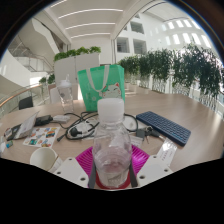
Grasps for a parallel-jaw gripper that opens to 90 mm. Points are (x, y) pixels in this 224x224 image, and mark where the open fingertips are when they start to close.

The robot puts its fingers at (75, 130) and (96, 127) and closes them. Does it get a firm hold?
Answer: No

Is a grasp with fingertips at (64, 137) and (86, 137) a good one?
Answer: No

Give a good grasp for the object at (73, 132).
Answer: [[65, 134], [83, 129]]

